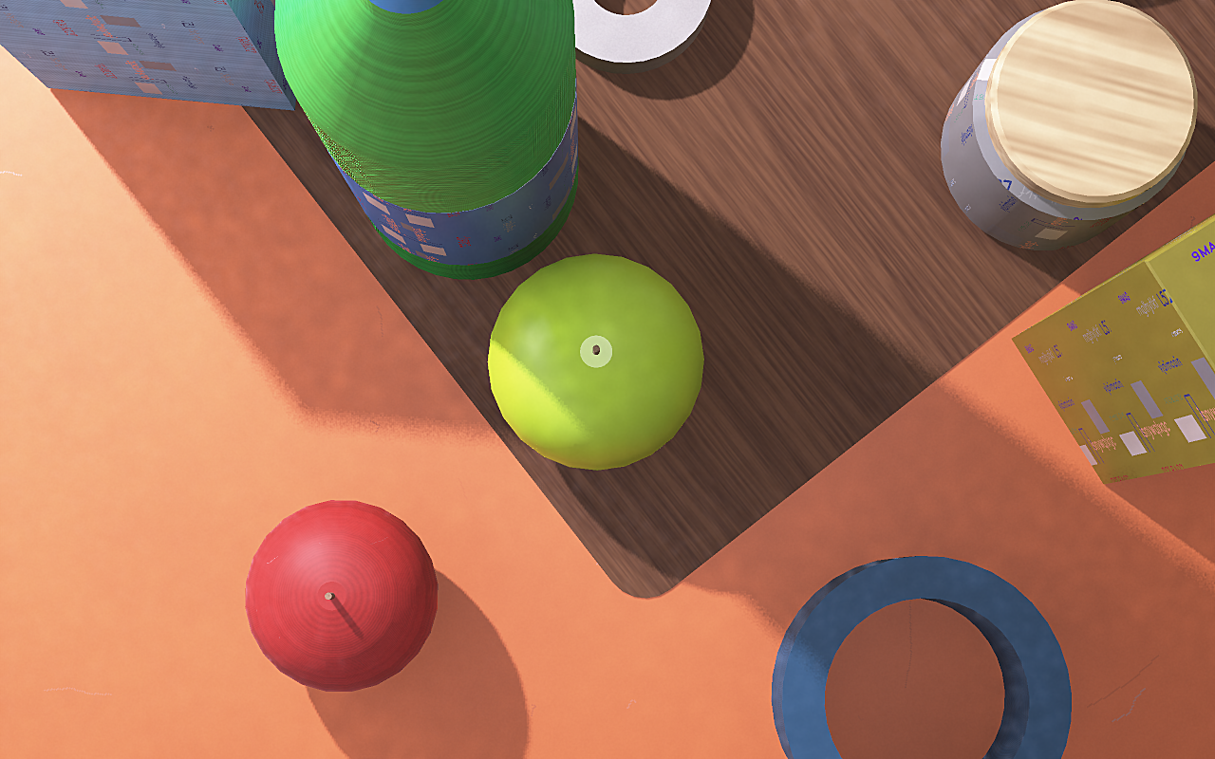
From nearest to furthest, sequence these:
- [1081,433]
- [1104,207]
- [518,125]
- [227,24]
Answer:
[518,125] < [227,24] < [1104,207] < [1081,433]

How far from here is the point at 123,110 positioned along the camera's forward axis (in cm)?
86.7

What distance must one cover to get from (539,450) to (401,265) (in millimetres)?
106

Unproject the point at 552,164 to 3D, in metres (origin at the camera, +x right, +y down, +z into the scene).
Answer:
(-0.018, -0.072, 0.722)

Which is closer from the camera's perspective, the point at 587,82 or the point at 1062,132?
the point at 1062,132

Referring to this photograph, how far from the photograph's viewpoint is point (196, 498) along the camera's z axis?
852 mm

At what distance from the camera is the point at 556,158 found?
723 millimetres

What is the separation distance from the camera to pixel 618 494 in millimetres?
853

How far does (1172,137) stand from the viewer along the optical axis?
2.522 feet

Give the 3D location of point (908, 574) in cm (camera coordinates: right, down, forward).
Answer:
(11.2, 7.3, 80.4)

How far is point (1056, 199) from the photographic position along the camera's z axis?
775 millimetres

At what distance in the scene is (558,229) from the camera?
85.4cm

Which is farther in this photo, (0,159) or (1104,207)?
(0,159)

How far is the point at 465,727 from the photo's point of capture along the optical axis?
84.5cm

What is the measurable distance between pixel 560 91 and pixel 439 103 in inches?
1.99

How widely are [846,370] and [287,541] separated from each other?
23.1 cm

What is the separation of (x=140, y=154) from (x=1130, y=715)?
45.1cm
